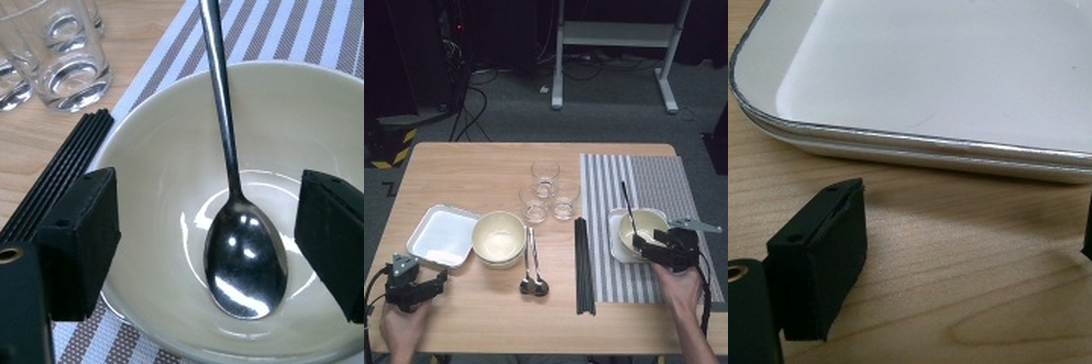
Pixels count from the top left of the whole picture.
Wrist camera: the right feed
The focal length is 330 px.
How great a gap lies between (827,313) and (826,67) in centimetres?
10.4

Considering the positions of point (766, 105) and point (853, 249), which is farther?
point (766, 105)

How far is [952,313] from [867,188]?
50 millimetres

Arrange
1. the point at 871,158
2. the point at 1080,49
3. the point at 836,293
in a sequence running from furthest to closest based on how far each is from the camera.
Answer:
the point at 1080,49
the point at 871,158
the point at 836,293

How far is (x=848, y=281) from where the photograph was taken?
0.081 metres

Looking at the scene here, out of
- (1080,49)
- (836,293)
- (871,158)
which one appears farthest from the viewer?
(1080,49)

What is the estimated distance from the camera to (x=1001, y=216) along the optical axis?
0.111 m

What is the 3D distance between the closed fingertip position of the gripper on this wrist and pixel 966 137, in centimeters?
2.6

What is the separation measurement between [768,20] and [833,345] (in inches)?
4.54

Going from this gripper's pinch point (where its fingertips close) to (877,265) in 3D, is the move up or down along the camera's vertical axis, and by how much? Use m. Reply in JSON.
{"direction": "down", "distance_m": 0.018}

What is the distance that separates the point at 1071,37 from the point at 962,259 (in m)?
0.121

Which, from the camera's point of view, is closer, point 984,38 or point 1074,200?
point 1074,200

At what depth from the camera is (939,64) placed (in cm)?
14.1

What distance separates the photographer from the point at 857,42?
0.148m

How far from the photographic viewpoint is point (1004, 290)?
9.8cm

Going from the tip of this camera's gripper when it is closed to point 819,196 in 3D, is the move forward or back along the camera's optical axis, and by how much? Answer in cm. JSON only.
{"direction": "back", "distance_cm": 2.8}

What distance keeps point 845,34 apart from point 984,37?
0.208ft

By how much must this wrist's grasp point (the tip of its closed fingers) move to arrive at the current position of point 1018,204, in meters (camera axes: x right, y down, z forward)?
(0.016, 0.000, 0.001)

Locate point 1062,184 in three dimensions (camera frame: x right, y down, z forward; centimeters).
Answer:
(5.6, 0.1, 11.6)

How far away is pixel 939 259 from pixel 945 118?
0.054 metres

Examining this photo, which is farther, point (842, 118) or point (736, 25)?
point (736, 25)

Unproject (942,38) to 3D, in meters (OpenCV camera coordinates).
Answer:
(0.015, -0.065, 0.149)

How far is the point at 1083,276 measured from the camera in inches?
3.91

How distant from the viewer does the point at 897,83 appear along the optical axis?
135 millimetres

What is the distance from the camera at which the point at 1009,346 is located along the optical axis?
0.091 m

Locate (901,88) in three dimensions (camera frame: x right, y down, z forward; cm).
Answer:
(-0.3, -3.8, 13.4)

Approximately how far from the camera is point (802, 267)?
65 millimetres
